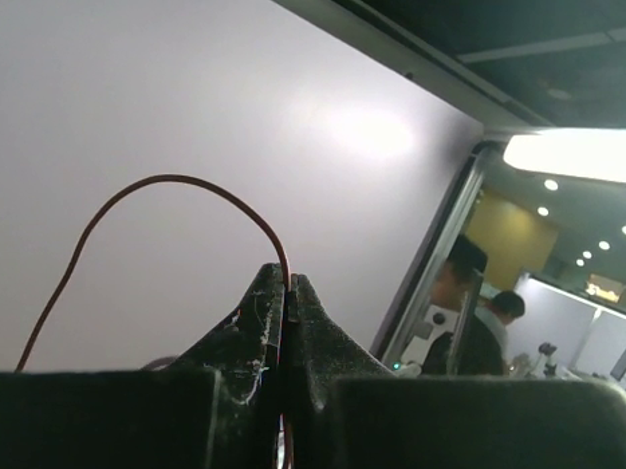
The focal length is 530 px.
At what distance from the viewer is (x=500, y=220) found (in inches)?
180.22

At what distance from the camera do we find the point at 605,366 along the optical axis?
4491 mm

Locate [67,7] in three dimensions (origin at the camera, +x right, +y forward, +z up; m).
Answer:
(-0.345, 0.701, 0.319)

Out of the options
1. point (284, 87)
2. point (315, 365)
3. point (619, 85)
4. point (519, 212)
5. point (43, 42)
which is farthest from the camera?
point (519, 212)

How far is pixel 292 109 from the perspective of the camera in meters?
0.85

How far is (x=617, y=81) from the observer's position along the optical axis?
9.958 ft

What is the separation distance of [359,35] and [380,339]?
2.85 metres

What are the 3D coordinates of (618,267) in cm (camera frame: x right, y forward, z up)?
(273.5, 481.5, -29.1)

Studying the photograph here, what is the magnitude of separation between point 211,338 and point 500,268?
485.1cm

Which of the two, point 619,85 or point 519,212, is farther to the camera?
point 519,212

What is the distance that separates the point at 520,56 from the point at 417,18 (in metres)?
0.68

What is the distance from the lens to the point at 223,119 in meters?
0.81

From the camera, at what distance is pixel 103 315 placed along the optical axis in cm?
81.3

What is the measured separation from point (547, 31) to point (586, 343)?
288.4 centimetres

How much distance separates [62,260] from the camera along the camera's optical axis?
773 millimetres

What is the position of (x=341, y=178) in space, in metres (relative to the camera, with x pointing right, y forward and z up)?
(0.048, 0.910, 0.097)

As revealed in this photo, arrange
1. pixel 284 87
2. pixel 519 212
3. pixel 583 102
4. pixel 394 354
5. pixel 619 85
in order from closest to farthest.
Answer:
pixel 284 87 < pixel 394 354 < pixel 619 85 < pixel 583 102 < pixel 519 212

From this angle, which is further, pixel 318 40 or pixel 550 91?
pixel 550 91

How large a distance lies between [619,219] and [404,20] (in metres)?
2.80

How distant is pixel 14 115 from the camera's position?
0.71m

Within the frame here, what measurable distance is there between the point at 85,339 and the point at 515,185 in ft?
14.14

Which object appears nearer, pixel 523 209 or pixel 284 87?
pixel 284 87

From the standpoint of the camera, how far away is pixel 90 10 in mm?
713
